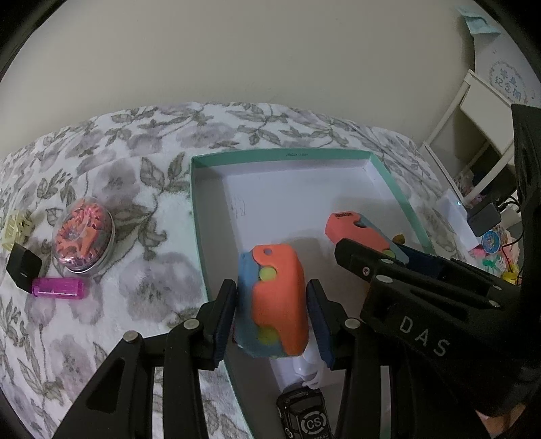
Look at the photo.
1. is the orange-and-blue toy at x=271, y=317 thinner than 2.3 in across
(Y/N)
Y
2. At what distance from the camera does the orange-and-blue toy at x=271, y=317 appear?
The camera is 103 mm from the orange-and-blue toy at x=271, y=317.
